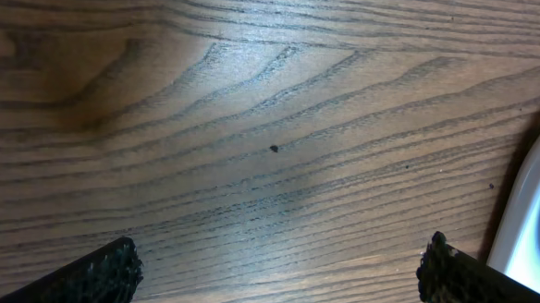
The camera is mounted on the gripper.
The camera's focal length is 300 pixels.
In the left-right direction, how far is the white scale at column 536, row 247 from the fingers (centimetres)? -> right by 16.9
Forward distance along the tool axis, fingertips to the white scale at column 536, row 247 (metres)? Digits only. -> 0.081
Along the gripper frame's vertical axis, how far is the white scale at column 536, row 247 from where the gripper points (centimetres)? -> down by 7.5
